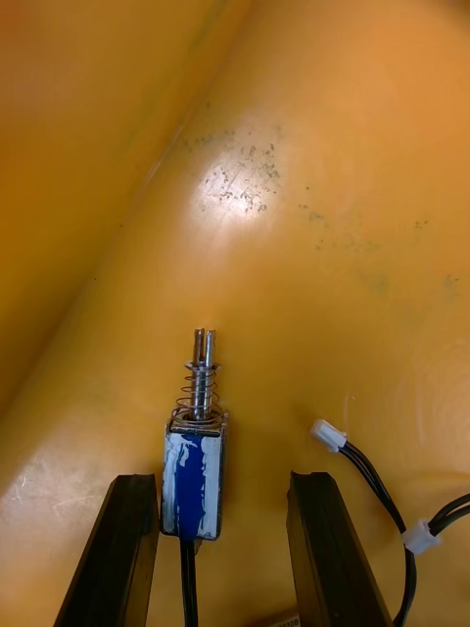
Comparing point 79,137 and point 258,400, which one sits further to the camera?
point 258,400

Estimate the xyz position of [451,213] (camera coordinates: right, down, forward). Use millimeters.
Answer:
(60, -24, 100)

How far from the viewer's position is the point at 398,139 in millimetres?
100

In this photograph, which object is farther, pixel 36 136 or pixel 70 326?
pixel 70 326

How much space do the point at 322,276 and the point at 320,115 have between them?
0.04 meters

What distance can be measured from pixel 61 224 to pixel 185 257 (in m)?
0.04

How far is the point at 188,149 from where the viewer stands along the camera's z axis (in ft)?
0.34

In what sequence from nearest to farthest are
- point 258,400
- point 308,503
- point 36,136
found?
point 36,136 < point 308,503 < point 258,400

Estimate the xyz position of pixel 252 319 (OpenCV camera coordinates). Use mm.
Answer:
(7, 4, 106)

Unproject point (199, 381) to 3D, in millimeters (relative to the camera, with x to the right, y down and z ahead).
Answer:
(-7, 21, 103)

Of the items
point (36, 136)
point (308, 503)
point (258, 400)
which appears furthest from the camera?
point (258, 400)

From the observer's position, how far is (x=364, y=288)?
10.3 centimetres

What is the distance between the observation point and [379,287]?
10.3 centimetres

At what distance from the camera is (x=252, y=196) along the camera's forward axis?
0.10 meters

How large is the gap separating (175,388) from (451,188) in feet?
0.30

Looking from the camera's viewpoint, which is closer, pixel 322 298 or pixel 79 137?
pixel 79 137

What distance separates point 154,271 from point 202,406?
0.128 feet

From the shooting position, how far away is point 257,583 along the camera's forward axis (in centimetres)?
11.3

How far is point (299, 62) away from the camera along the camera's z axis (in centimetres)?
10.0

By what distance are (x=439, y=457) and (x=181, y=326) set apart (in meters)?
0.08

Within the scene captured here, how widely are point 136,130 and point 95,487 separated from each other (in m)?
0.10

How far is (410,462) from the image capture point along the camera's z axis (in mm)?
107

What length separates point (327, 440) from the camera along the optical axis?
10.2cm
